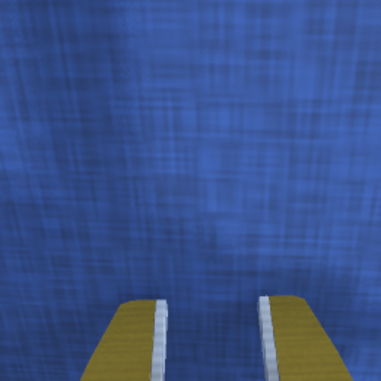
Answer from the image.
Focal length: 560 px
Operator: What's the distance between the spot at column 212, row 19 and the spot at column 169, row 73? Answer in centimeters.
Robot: Approx. 1.1 centimeters
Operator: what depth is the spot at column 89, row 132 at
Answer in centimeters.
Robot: Approx. 9.9 centimeters
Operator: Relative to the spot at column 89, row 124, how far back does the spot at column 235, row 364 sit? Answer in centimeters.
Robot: Approx. 2.6 centimeters
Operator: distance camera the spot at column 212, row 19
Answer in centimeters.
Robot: Approx. 8.6 centimeters
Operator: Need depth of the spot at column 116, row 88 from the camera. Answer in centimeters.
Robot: Approx. 9.4 centimeters
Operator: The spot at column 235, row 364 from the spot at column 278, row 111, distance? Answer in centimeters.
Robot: Approx. 6.1 centimeters
